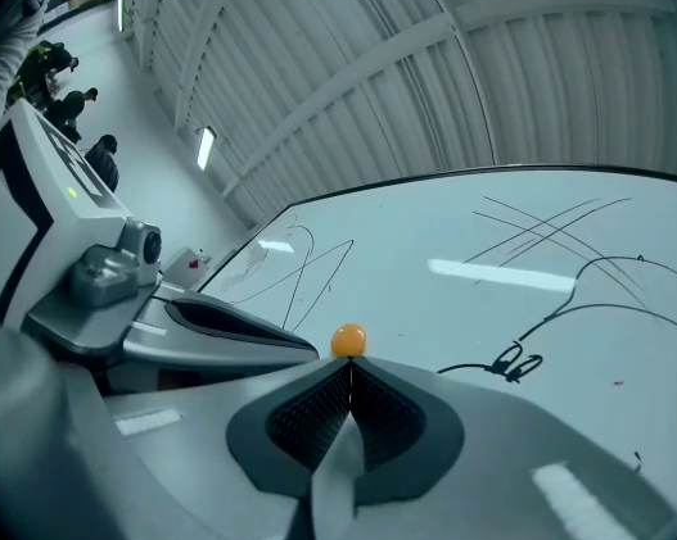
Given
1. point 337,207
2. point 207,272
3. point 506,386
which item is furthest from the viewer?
point 207,272

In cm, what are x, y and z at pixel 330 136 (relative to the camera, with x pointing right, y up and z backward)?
(-8.8, 120.8, -154.5)

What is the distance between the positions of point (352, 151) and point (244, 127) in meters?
1.567

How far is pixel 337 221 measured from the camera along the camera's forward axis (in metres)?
0.332

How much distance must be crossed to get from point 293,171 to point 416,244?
235.9cm

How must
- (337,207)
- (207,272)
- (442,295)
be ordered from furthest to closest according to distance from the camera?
(207,272), (337,207), (442,295)

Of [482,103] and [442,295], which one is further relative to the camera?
[482,103]

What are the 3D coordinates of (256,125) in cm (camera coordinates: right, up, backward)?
(-99.4, 168.2, -187.2)

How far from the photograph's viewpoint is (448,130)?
0.991 metres

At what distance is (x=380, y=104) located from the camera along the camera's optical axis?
1.110 metres

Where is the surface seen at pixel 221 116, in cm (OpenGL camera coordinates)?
(-163.1, 205.9, -200.4)

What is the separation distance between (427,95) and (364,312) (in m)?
1.470

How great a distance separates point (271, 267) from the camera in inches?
12.87

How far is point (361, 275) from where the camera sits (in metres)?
0.198

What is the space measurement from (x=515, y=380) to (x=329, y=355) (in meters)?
0.127

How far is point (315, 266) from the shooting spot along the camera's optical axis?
25.6 centimetres

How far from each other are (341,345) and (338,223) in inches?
8.93

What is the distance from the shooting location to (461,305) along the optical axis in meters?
0.120

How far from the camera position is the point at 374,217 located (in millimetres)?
277

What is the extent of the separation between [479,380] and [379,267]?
13.3 cm

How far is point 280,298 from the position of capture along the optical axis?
0.794 feet

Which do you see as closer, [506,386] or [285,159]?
[506,386]

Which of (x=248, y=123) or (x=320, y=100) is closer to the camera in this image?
(x=320, y=100)
